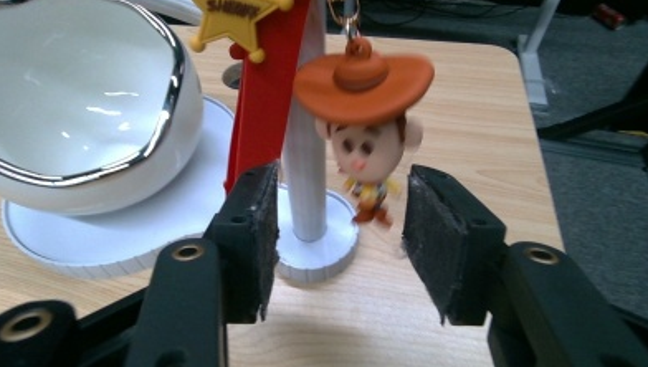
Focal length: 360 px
(1) Between the small cowboy figure charm at x=364, y=124 and the post at x=308, y=174, which is further from where the shot was taken?
Solution: post
(2) Between the point at x=128, y=114 and the yellow sheriff star at x=233, y=9, which is further from where the shot was taken?
Solution: point at x=128, y=114
(3) Between the point at x=364, y=245 and the red strap at x=265, y=83, which is further from where the shot was taken?
Solution: point at x=364, y=245
(4) Between the point at x=300, y=134 and the point at x=407, y=50, which is further from where the shot was taken?
Solution: point at x=407, y=50
(5) Between the point at x=280, y=316 and the point at x=599, y=205, which is further from where the shot was taken?
Solution: point at x=599, y=205
(6) Please estimate how far the yellow sheriff star at x=233, y=9 lies from the post at x=308, y=174. In centimeters, please.
Solution: 8.7
(7) what's the real distance the small cowboy figure charm at x=364, y=124 to the red strap at x=265, y=83
In centimeters, please.
Solution: 3.3
